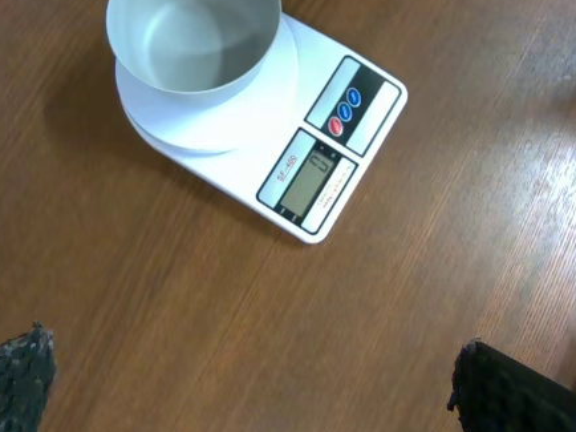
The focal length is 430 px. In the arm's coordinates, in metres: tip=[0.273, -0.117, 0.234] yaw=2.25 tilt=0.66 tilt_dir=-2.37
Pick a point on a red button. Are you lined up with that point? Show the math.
Red button: pixel (335, 124)
Spot straight below the gripper: (279, 317)
Gap right in the picture ≈ 0.043 m
Gap up in the picture ≈ 0.150 m
Picture right, in the arm's axes = (cos(yaw), sin(yaw)) = (cos(2.25), sin(2.25)) = (-0.628, 0.778)
Picture up, in the arm's axes = (-sin(yaw), cos(yaw)) = (-0.778, -0.628)
Move = gap right × picture right + gap up × picture up = 0.043 × (-0.628, 0.778) + 0.150 × (-0.778, -0.628) = (-0.144, -0.061) m
New position = tip + move = (0.273, -0.117) + (-0.144, -0.061) = (0.129, -0.178) m
Length of the move = √((-0.144)² + (-0.061)²) = 0.156 m
Lined up (within 0.02 m)? 0.156 ≥ 0.02, so no
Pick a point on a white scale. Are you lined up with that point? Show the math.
White scale: pixel (282, 146)
Spot straight below the gripper: (279, 317)
Gap right in the picture ≈ 0.001 m
Gap up in the picture ≈ 0.130 m
Picture right, in the arm's axes = (cos(yaw), sin(yaw)) = (cos(2.25), sin(2.25)) = (-0.628, 0.778)
Picture up, in the arm's axes = (-sin(yaw), cos(yaw)) = (-0.778, -0.628)
Move = gap right × picture right + gap up × picture up = 0.001 × (-0.628, 0.778) + 0.130 × (-0.778, -0.628) = (-0.102, -0.081) m
New position = tip + move = (0.273, -0.117) + (-0.102, -0.081) = (0.171, -0.198) m
Length of the move = √((-0.102)² + (-0.081)²) = 0.130 m
Lined up (within 0.02 m)? 0.130 ≥ 0.02, so no
